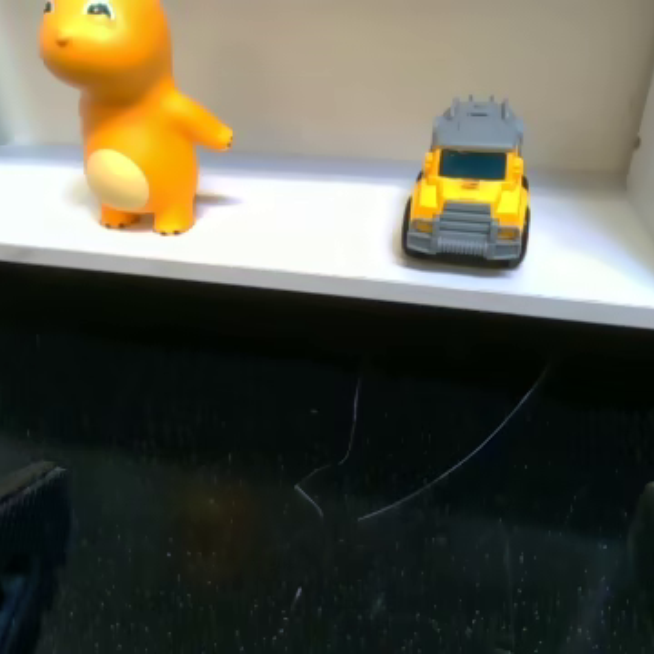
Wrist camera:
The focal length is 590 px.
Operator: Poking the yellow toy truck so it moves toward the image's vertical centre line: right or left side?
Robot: right
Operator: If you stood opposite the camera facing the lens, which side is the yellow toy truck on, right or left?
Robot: left
